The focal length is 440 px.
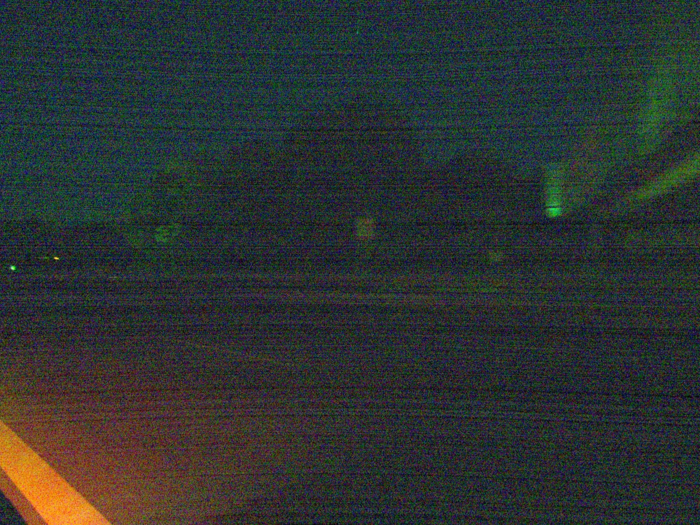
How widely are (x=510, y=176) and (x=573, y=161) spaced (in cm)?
962

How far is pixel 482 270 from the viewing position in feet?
102

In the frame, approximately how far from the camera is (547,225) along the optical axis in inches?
1454

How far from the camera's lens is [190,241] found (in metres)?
50.9

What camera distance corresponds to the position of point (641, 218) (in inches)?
1109

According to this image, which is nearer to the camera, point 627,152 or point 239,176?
point 627,152

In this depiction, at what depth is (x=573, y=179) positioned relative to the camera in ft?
130

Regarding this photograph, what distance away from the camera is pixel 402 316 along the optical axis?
10.2 meters

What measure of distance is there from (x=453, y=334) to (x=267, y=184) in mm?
27734

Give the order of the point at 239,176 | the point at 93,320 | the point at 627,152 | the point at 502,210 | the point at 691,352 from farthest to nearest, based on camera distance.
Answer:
the point at 239,176 > the point at 502,210 > the point at 627,152 > the point at 93,320 > the point at 691,352

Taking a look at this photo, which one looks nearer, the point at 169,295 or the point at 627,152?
the point at 169,295

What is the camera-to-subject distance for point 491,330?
8946mm

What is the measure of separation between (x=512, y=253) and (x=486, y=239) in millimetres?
2211

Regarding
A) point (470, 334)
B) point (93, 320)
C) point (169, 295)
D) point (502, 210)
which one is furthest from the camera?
point (502, 210)

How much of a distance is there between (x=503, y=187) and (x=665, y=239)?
10.3 meters

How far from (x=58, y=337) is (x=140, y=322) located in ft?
8.59

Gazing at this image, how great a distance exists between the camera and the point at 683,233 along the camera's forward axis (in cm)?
2866

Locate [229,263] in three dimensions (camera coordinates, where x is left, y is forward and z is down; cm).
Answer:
(1387, 4903, 8)

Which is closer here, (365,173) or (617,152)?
(617,152)

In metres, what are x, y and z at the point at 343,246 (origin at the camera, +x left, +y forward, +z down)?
(0.64, 39.04, -1.38)

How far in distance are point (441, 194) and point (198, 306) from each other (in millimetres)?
23488

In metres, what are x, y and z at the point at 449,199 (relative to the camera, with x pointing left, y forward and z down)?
(-7.35, 33.24, -4.61)

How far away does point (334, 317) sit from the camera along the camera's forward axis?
37.4ft
